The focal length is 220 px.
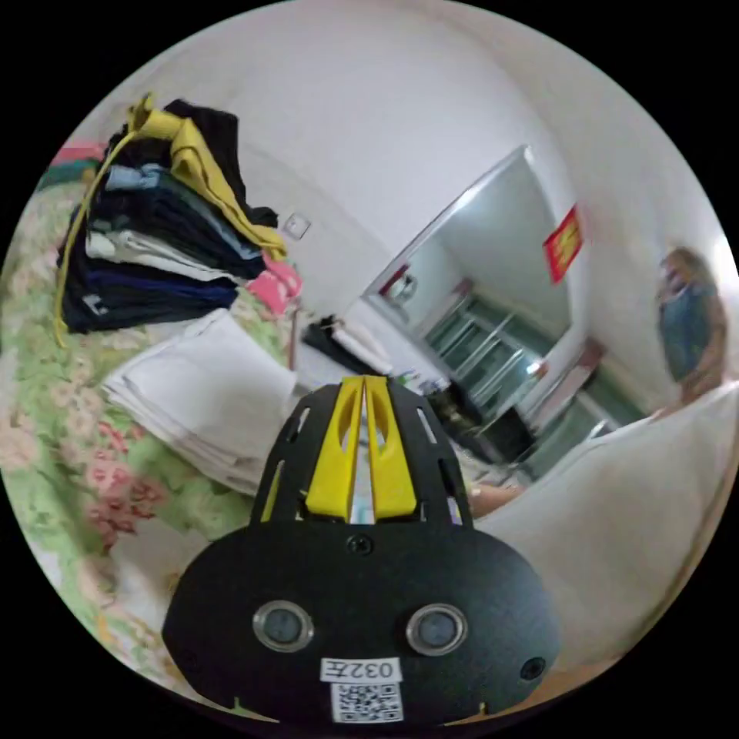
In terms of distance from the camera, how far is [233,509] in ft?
0.729

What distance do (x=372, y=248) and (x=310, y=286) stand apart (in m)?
0.390

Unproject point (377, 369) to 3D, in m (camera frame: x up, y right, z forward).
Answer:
(0.046, 0.035, 1.036)

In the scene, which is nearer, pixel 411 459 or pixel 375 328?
pixel 411 459

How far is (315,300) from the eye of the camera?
112.9 cm

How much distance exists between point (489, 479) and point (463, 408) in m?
1.397

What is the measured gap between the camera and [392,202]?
3.019ft

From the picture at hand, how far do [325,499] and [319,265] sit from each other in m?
1.174

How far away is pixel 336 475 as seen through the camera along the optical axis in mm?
71

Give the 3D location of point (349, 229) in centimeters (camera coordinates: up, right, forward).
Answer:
(76.0, -10.3, 95.4)

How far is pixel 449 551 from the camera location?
4.4 centimetres

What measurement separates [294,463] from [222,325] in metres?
0.486

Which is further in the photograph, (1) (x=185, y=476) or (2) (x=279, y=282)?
(2) (x=279, y=282)

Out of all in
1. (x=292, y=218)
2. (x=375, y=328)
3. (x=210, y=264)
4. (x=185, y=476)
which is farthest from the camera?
(x=375, y=328)

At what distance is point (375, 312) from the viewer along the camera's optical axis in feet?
4.130

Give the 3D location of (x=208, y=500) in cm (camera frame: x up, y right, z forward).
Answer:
(-15.3, -20.3, 20.2)

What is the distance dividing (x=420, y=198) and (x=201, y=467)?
1402mm

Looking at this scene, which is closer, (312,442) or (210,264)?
(312,442)

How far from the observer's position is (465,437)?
4.222ft

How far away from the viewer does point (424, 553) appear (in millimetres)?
44

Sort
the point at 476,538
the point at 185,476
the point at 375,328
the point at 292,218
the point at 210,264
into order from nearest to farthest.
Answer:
the point at 476,538 < the point at 185,476 < the point at 210,264 < the point at 292,218 < the point at 375,328

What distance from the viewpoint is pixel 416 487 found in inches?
2.65

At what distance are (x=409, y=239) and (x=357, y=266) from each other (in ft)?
1.126
